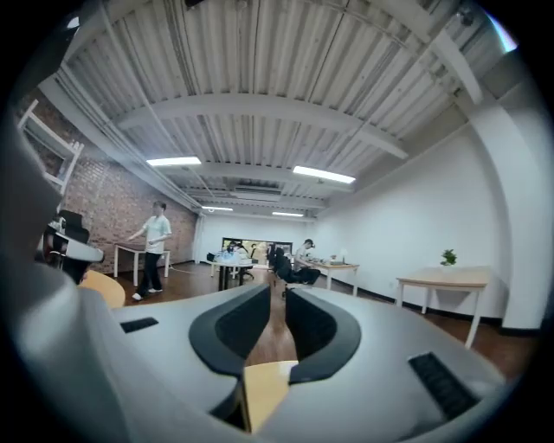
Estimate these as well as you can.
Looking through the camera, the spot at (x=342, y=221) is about 4.20 m away.
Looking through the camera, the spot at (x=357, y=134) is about 1.62 m away.
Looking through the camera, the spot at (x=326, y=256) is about 4.99 m away.
